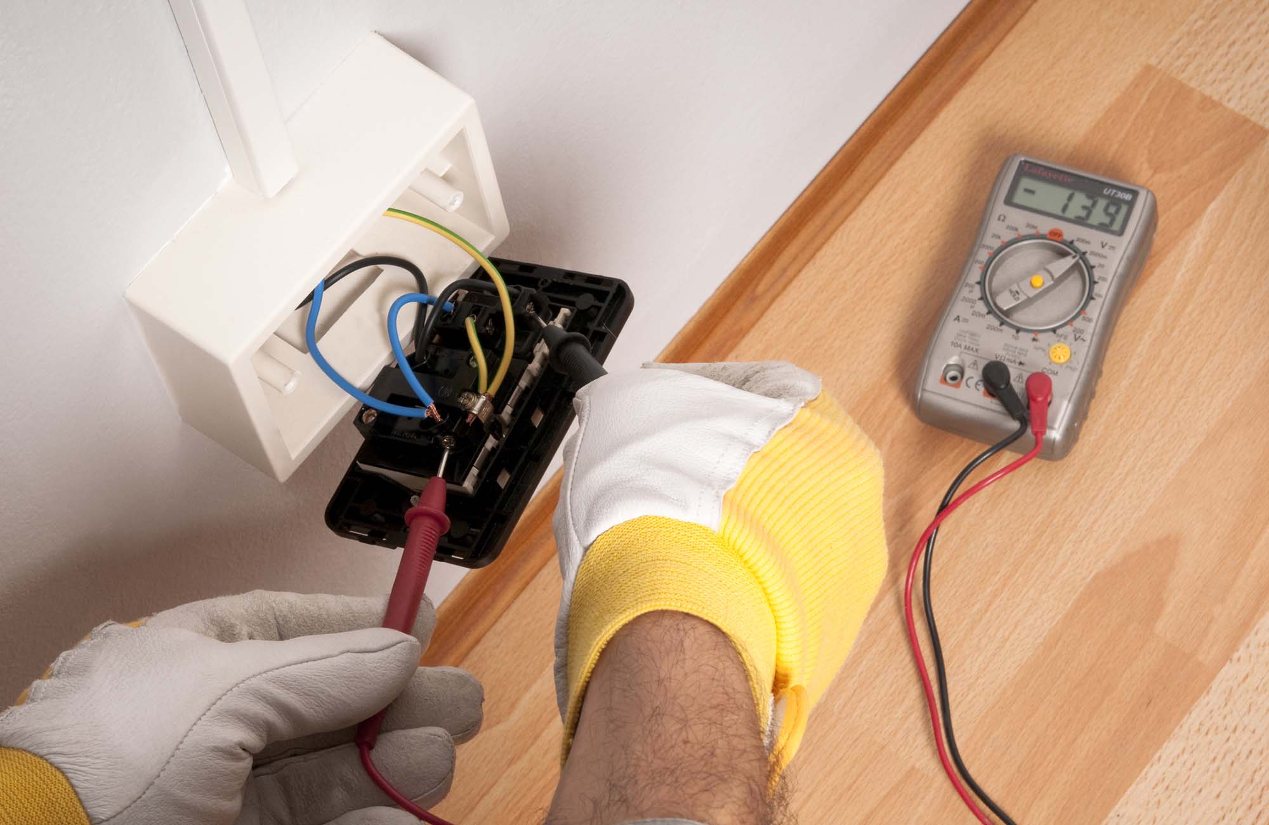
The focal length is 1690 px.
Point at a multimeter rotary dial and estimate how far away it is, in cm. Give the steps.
Location: (1037, 283)
Opposite edges: (982, 285), (1092, 279)
Span in the image = sqrt((1092 - 982)^2 + (285 - 279)^2) = 110 px
Actual span ≈ 5.1 cm
Distance from the camera = focal length * actual span / span in the image = 1690 * 5.1 / 110 = 78.4 cm
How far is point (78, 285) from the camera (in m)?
0.500
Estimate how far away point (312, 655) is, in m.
0.556
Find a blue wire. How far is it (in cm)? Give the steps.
Location: (344, 381)
Opposite edges: (308, 315), (426, 412)
Span in the image = sqrt((426 - 308)^2 + (412 - 315)^2) = 153 px
Actual span ≈ 5.2 cm
Distance from the camera = focal length * actual span / span in the image = 1690 * 5.2 / 153 = 57.4 cm
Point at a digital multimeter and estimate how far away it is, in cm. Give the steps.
Location: (1035, 297)
Opposite edges: (969, 436), (1099, 178)
Span in the image = sqrt((1099 - 969)^2 + (436 - 178)^2) = 289 px
Actual span ≈ 13.2 cm
Distance from the camera = focal length * actual span / span in the image = 1690 * 13.2 / 289 = 77.2 cm
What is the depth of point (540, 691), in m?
0.747
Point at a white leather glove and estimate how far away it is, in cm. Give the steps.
Location: (718, 525)
Opposite edges: (589, 384), (844, 659)
Span in the image = sqrt((844 - 589)^2 + (659 - 384)^2) = 375 px
Actual span ≈ 12.2 cm
Distance from the camera = focal length * actual span / span in the image = 1690 * 12.2 / 375 = 55.0 cm
